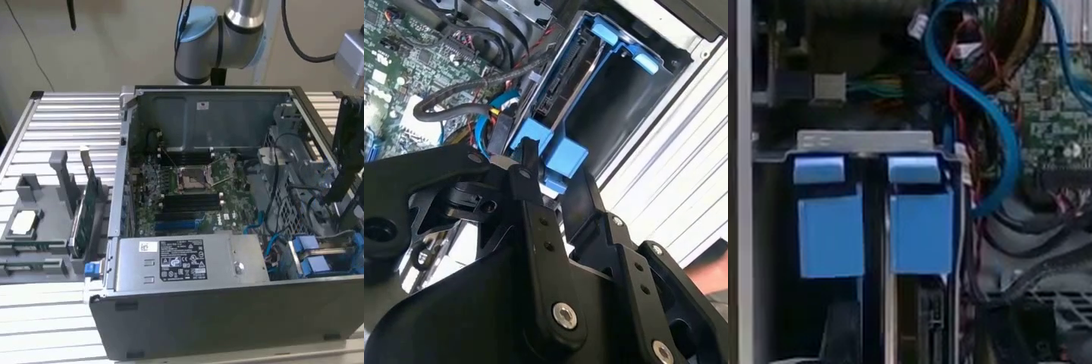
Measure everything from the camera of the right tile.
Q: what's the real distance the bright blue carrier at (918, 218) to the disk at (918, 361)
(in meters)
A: Approximately 0.050 meters.
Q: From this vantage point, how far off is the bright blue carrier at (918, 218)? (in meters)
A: Roughly 0.226 meters from the viewpoint.
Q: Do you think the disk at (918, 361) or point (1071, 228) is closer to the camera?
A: It's the disk at (918, 361).
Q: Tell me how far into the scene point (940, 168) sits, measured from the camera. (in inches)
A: 8.9 inches.
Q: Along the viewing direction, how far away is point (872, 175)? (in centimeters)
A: That's 22.9 centimeters.
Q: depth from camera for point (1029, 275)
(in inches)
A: That's 14.8 inches.
